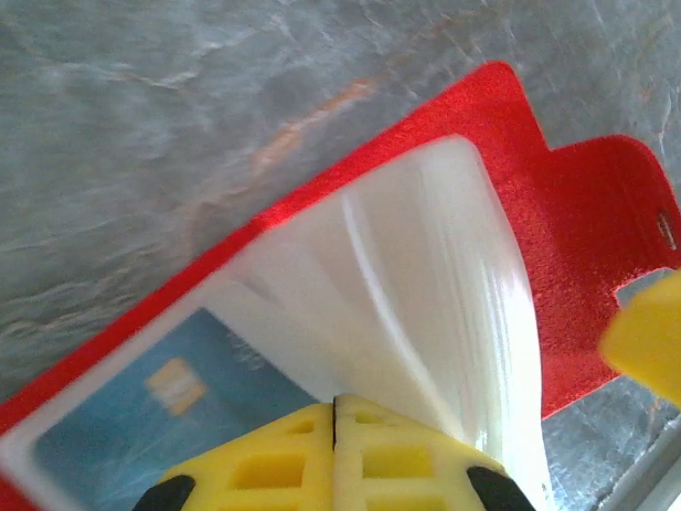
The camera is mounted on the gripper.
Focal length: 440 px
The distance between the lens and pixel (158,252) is 10.6 cm.
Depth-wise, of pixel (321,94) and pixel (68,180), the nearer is pixel (68,180).
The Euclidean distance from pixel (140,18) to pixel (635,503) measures 27.6 cm.
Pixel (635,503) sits 20.3 cm from the camera.
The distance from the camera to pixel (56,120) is 9.7 cm.
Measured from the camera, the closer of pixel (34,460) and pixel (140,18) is pixel (34,460).
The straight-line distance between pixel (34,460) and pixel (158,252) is 5.0 cm.
